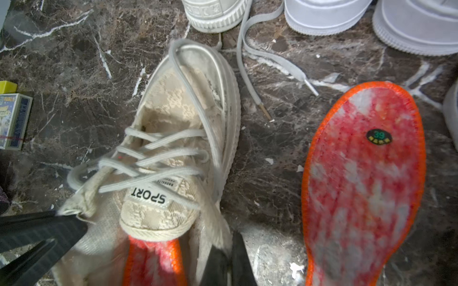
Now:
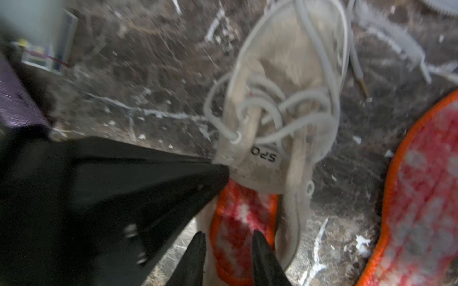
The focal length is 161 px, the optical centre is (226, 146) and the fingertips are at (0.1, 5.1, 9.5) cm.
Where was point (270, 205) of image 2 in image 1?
[171, 252]
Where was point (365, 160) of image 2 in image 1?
[281, 179]
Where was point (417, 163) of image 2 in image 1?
[319, 175]
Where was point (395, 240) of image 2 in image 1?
[316, 263]
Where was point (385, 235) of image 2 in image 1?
[310, 258]
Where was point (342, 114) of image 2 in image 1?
[250, 138]
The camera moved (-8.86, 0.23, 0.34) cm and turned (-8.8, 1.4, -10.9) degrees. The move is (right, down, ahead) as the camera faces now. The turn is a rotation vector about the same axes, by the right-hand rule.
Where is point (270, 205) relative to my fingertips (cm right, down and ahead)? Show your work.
Same point in image 1: (171, 252)
Lens distortion: small
Without the rotation = (171, 252) rotated by (8.8, -1.4, 10.9) degrees = (155, 209)
Disparity in x = 155 - 270 = -115 px
Pixels from centre = 155 - 226 = -71 px
Depth = (focal length × move right - pixels from centre × move ahead) / disparity = (161 × (-8.86) - (-71) × 0.34) / (-115) = (-1426.46 - (-24.14)) / (-115) = -1402.32 / (-115) = 12.2 cm
Right of the camera ≈ 3.4 cm
Down from the camera ≈ 4.2 cm
Offset = (right, down, depth) - fingertips = (3.4, 4.2, 12.2) - (0.1, 5.1, 9.5) = (3.3, -0.9, 2.7) cm
Between the fingers? no
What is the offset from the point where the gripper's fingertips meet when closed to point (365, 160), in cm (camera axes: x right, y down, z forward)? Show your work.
Same point in image 1: (281, 179)
Lens distortion: small
Without the rotation = (281, 179) rotated by (8.8, -1.4, 10.9) degrees = (271, 163)
Disparity in x = 271 - 365 = -94 px
Pixels from centre = 271 - 226 = 45 px
Depth = (focal length × move right - pixels from centre × move ahead) / disparity = (161 × (-8.86) - 45 × 0.34) / (-94) = (-1426.46 - 15.3) / (-94) = -1441.76 / (-94) = 15.3 cm
Right of the camera ≈ 13.3 cm
Down from the camera ≈ 1.2 cm
Offset = (right, down, depth) - fingertips = (13.3, 1.2, 15.3) - (0.1, 5.1, 9.5) = (13.2, -3.9, 5.8) cm
Between the fingers? no
